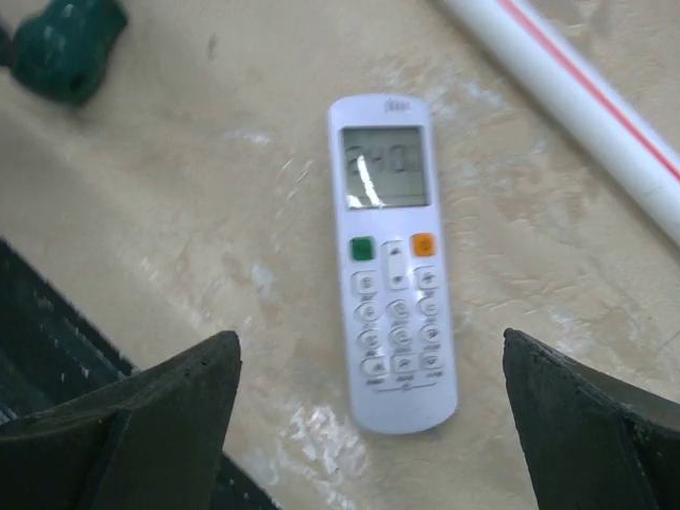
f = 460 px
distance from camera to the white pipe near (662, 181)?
18.0 cm.
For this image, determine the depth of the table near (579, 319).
20.2 cm.
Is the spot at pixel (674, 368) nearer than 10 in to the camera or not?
Yep.
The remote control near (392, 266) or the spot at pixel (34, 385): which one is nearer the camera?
The remote control near (392, 266).
